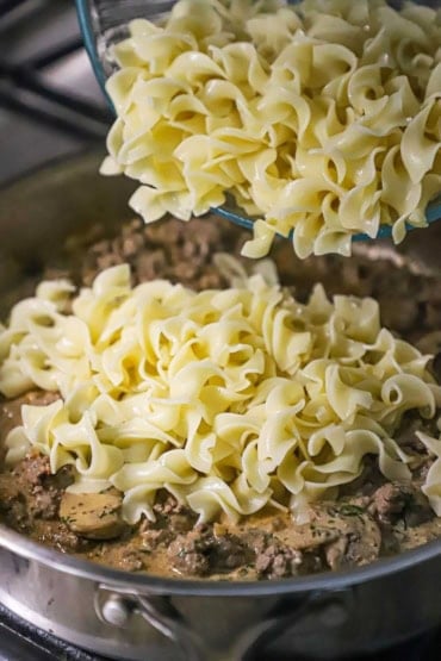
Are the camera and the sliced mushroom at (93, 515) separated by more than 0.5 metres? Yes
